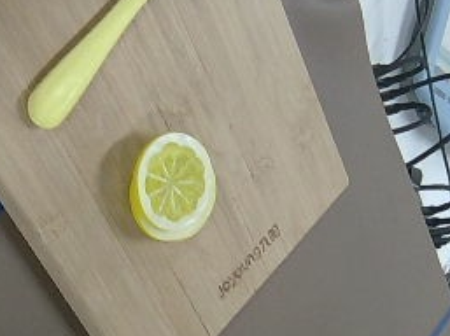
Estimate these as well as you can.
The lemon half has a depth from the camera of forty-seven centimetres.
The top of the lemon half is three centimetres above the table.
